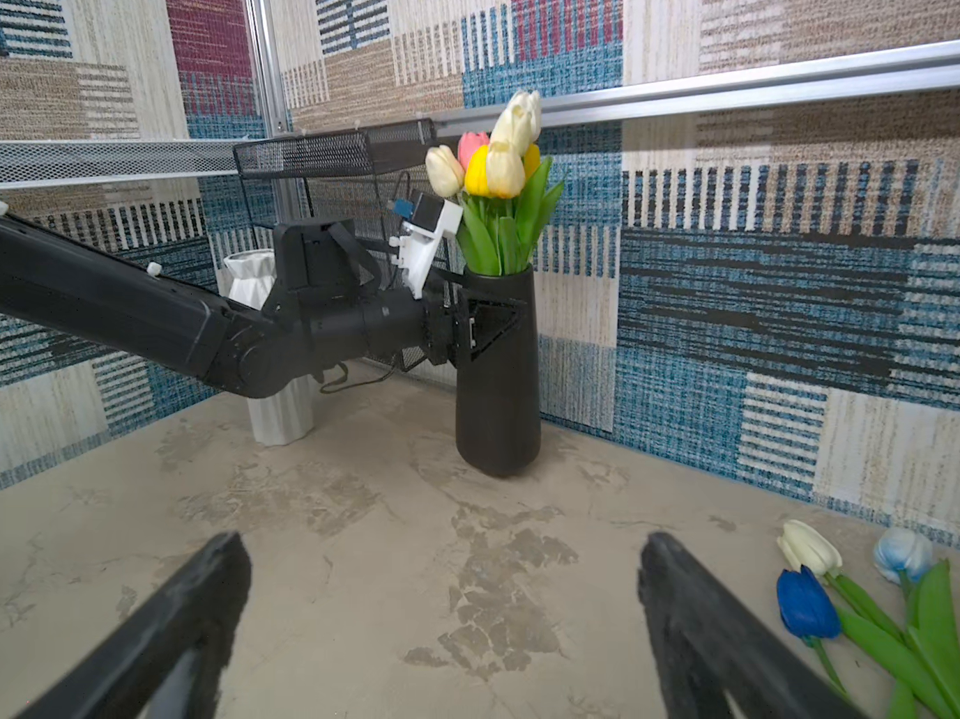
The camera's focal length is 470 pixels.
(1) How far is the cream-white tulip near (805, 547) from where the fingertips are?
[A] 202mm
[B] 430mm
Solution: [B]
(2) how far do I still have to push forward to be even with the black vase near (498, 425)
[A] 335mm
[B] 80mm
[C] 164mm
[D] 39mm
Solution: [A]
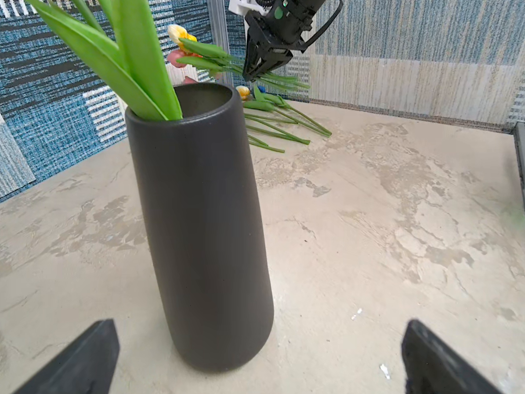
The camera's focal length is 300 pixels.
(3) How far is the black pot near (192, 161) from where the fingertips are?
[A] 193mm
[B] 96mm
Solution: [B]
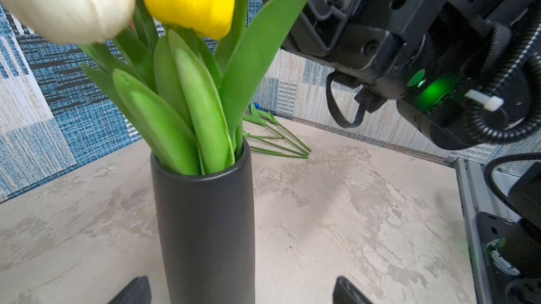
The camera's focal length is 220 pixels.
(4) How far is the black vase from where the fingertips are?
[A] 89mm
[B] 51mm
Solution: [B]
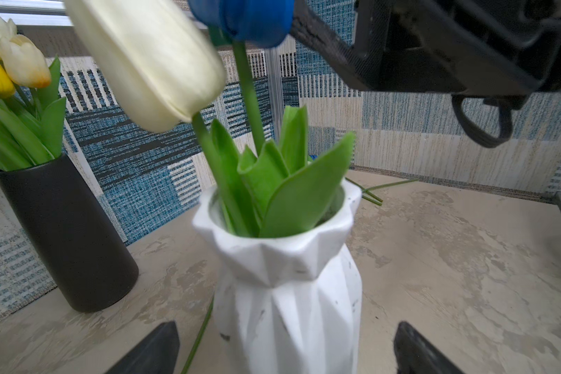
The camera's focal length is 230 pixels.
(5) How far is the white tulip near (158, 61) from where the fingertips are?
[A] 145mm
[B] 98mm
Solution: [B]
